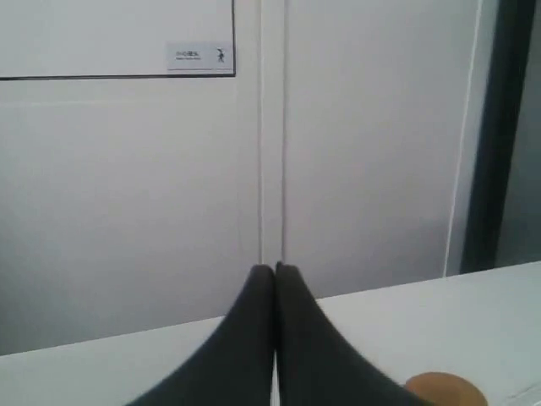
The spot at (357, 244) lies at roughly 117.9 cm from the camera.
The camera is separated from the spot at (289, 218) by 108.7 cm.
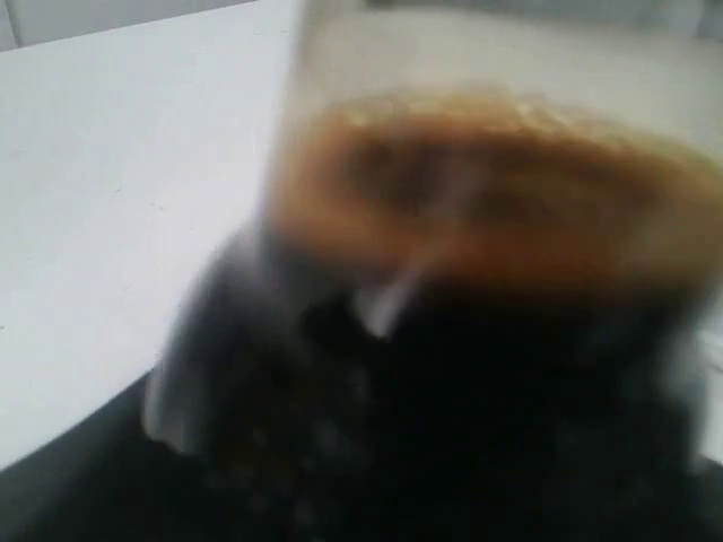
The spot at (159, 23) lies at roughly 51.9 cm from the camera.
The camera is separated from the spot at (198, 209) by 33.6 cm.
